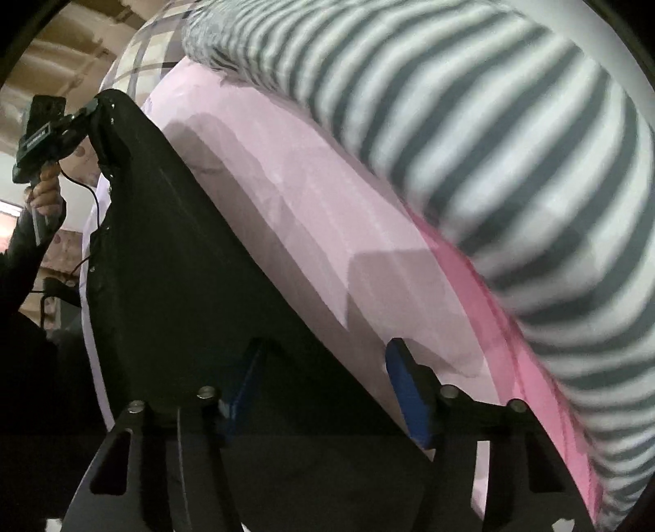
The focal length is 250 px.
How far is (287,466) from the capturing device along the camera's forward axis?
108 mm

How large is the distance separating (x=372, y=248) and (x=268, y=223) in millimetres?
66

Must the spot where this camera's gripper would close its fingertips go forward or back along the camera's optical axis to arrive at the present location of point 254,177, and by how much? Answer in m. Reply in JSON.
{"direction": "forward", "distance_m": 0.027}

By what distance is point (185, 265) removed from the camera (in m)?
0.145

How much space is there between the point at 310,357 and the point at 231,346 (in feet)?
0.157

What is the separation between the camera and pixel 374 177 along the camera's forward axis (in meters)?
0.124

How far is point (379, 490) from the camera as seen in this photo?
0.309ft

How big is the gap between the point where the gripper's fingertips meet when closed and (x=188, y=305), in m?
0.091

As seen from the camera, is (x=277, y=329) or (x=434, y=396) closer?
(x=434, y=396)

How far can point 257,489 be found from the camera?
108 millimetres

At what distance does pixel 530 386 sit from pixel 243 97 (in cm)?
29.1

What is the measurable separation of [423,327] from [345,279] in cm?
4.4

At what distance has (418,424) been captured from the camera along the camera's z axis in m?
0.066

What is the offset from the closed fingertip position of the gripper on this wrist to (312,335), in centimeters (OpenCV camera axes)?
(-0.8, -0.8, -0.5)

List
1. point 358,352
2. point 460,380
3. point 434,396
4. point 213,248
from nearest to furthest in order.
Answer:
1. point 434,396
2. point 460,380
3. point 358,352
4. point 213,248

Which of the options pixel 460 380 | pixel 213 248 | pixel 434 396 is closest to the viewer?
pixel 434 396

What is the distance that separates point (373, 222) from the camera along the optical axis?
121mm

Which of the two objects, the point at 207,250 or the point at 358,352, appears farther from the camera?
the point at 207,250

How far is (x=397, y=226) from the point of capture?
11.6cm

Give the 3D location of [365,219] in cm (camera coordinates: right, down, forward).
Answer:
(2.0, -3.0, 12.2)

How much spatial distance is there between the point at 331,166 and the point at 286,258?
58mm

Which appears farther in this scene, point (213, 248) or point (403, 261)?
point (213, 248)

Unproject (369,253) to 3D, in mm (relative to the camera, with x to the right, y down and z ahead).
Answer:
(21, -12, 119)

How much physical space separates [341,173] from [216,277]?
92mm

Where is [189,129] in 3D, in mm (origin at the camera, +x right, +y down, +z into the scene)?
(-149, -163, 211)

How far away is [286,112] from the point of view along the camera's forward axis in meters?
0.154

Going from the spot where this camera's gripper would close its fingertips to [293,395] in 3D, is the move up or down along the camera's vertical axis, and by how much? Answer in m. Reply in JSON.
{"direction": "down", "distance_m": 0.022}
